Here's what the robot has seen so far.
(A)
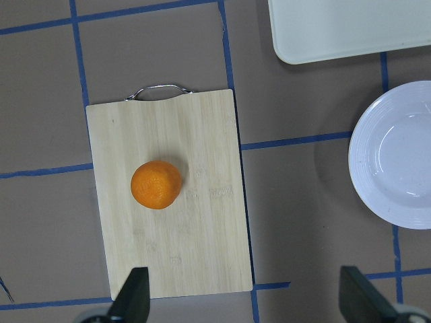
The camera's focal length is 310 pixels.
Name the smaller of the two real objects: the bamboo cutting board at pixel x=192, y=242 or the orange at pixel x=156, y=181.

The orange

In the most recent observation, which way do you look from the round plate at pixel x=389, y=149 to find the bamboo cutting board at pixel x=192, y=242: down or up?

Down

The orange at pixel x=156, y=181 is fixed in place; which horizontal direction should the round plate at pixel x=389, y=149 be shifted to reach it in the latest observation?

Left

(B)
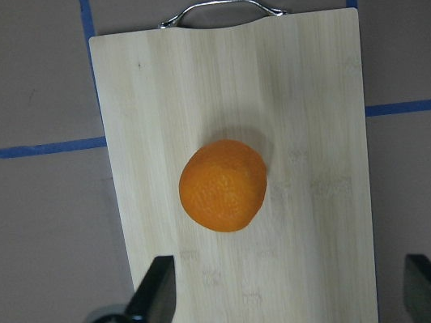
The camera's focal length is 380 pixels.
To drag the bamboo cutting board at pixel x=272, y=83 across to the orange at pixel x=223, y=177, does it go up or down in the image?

Down

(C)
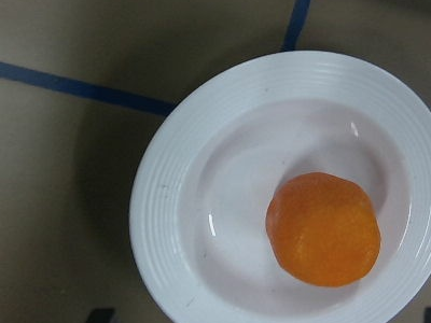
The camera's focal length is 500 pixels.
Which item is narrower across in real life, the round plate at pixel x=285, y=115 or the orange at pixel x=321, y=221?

The orange

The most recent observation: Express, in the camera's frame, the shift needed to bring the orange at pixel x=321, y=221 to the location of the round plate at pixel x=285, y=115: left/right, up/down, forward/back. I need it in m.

Left 0.019 m, up 0.065 m, forward 0.025 m

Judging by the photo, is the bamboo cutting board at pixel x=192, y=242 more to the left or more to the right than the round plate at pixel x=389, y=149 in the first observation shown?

Left

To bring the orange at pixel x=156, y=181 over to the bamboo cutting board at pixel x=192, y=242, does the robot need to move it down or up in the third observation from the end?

Down

